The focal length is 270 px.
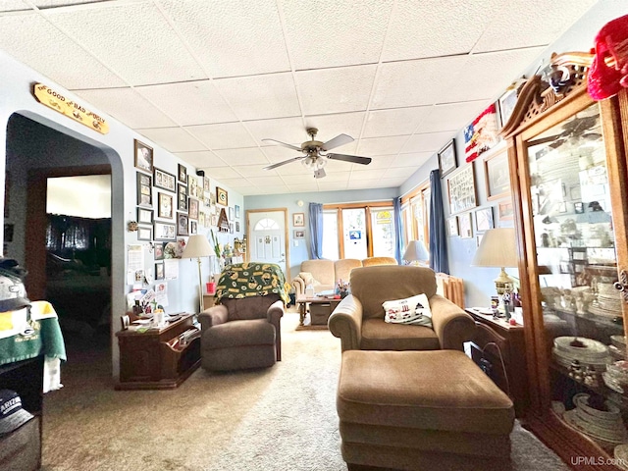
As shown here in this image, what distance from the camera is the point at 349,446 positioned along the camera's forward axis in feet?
4.28

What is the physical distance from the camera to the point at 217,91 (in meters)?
2.17

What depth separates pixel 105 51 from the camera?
5.59 feet

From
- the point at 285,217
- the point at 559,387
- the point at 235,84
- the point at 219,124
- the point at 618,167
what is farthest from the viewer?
the point at 285,217

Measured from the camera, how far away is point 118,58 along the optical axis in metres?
1.77

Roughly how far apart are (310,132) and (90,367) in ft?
11.2

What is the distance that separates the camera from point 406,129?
3025mm

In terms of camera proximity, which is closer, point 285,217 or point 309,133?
point 309,133

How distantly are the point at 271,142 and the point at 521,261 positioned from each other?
103 inches

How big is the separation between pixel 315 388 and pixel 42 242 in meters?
3.06

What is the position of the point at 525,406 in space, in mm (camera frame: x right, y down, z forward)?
(1310, 1061, 1696)

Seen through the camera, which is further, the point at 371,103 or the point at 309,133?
the point at 309,133

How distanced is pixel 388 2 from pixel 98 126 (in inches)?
96.2

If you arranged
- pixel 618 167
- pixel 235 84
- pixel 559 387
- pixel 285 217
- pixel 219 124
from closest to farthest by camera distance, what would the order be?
pixel 618 167, pixel 559 387, pixel 235 84, pixel 219 124, pixel 285 217

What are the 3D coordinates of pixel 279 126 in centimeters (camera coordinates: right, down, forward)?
(-36, -112, 281)

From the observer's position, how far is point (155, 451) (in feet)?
5.21

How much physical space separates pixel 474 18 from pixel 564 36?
0.69 metres

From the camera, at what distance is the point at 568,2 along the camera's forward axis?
150 centimetres

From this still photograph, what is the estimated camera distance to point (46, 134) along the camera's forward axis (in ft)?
9.56

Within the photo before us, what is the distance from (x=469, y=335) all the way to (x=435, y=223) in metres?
2.29

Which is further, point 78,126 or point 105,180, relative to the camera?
point 105,180

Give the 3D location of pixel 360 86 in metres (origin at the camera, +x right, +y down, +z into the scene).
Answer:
(0.37, -1.19, 2.19)

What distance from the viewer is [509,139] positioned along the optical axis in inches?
67.9
